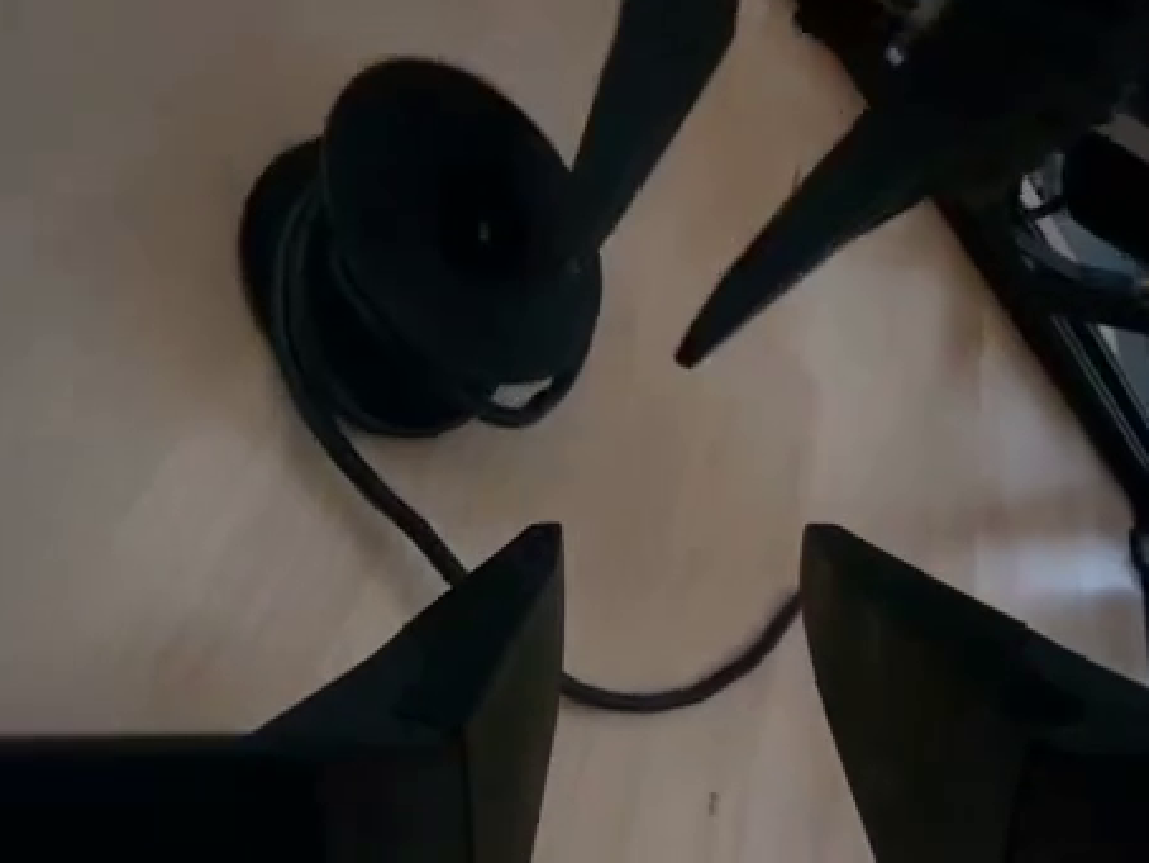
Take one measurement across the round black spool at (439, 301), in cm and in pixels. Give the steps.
Actual span ≈ 8.0 cm
Endpoints: (288, 150), (547, 409)
Span in the image = √((547 − 288)² + (409 − 150)²) = 366 px
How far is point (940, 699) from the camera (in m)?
0.069
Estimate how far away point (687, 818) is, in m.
0.202
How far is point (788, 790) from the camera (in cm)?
23.3
